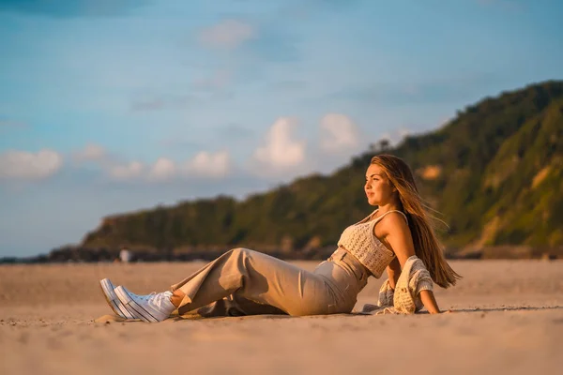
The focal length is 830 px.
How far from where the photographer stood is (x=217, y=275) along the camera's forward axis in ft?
22.5

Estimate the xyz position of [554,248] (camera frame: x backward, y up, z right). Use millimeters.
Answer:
(-33312, -2470, 10954)

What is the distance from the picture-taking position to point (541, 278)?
1923 centimetres

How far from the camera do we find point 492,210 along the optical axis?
51.0 m

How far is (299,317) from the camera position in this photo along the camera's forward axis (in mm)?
6922

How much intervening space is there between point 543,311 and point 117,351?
3.42 metres

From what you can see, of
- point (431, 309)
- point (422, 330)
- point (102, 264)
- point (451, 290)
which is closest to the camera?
point (422, 330)

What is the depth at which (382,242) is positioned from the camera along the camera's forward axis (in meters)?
7.18

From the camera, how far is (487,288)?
1716 centimetres

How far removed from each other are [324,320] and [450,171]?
5222 centimetres

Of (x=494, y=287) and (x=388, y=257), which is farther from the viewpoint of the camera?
(x=494, y=287)

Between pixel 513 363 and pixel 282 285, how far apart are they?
9.13 ft

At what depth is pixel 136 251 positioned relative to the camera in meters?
41.3

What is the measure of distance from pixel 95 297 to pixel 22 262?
23.1 metres

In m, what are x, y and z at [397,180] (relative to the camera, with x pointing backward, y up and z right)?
(-7.14, 0.06, 1.00)

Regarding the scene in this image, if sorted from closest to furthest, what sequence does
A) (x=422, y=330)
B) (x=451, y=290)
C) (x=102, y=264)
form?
(x=422, y=330)
(x=451, y=290)
(x=102, y=264)

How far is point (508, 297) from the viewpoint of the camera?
565 inches

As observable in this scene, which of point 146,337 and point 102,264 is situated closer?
point 146,337

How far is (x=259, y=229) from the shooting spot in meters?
62.7

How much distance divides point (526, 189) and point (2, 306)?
3910cm

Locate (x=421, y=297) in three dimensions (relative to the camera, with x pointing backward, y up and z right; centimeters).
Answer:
(-682, -91, 115)

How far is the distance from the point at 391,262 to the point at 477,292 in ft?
30.9

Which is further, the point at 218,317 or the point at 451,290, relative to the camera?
the point at 451,290
